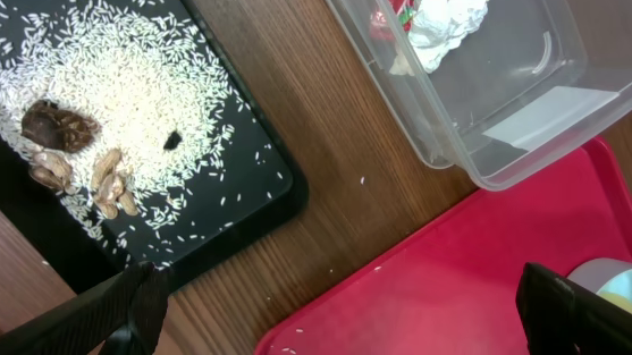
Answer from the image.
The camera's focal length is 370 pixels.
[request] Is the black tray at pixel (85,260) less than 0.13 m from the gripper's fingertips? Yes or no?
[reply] No
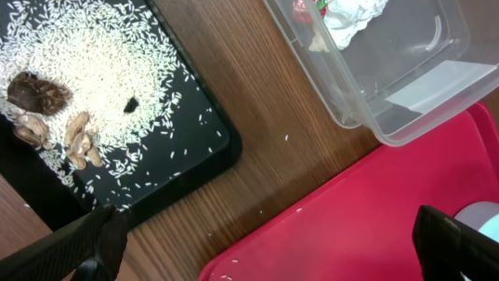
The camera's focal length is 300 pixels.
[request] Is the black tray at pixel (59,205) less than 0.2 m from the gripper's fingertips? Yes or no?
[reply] No
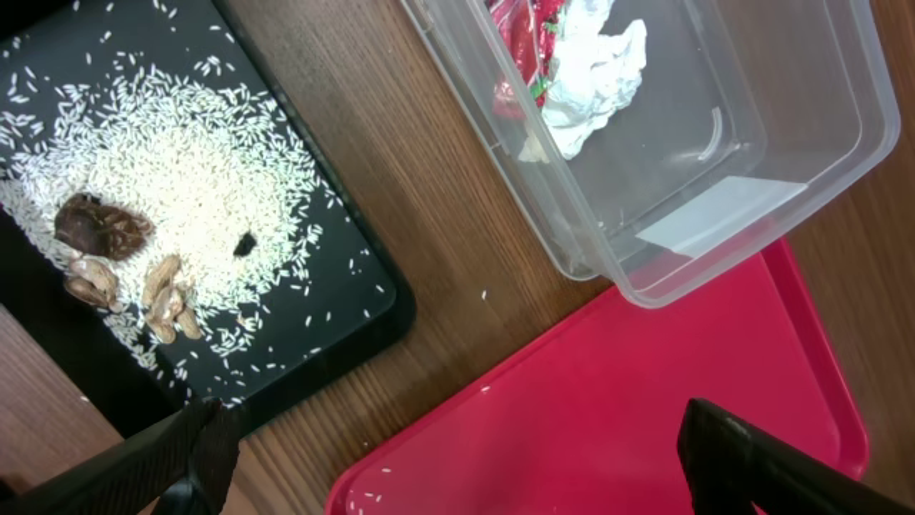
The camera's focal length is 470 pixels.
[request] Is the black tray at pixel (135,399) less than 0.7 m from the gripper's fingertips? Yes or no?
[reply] Yes
